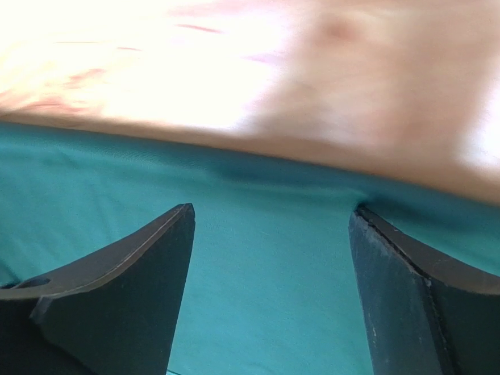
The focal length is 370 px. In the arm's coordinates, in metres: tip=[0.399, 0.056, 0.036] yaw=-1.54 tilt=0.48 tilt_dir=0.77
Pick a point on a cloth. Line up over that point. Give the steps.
Cloth: pixel (32, 194)
Spot straight below the gripper: (284, 186)
Gap right in the picture ~ -0.178 m
Gap up in the picture ~ -0.046 m
Picture right, in the arm's axes = (cos(yaw), sin(yaw)) = (cos(-1.54), sin(-1.54)) = (0.031, -1.000)
Picture up, in the arm's axes = (-sin(yaw), cos(yaw)) = (1.000, 0.031)
Move = gap right * picture right + gap up * picture up = -0.178 * (0.031, -1.000) + (-0.046) * (1.000, 0.031) = (-0.052, 0.177) m
Target = tip + move = (0.399, 0.056) + (-0.052, 0.177) = (0.347, 0.233) m
Distance to move = sqrt((-0.052)**2 + 0.177**2) = 0.184 m
Lined up to begin with (within 0.02 m)? 0.184 >= 0.02, so no
